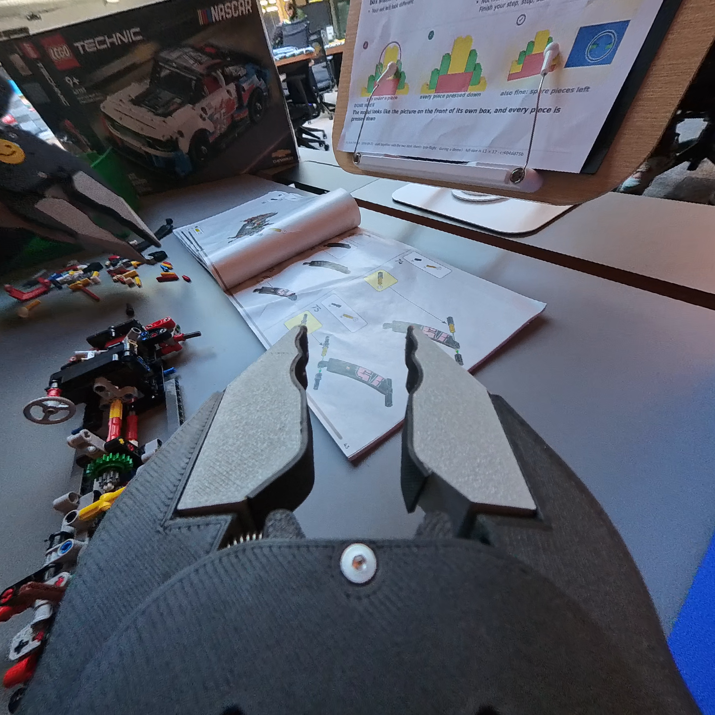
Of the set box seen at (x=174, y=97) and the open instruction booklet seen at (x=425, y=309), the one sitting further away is the set box.
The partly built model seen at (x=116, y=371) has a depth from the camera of twenty-two centimetres.
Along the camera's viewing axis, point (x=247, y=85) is fifty-eight centimetres out.
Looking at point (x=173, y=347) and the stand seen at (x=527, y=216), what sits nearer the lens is point (x=173, y=347).
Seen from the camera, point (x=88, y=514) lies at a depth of sixteen centimetres.
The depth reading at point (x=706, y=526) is fourteen centimetres.
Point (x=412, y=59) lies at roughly thirty-one centimetres from the camera.
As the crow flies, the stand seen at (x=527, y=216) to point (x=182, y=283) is forty-two centimetres.
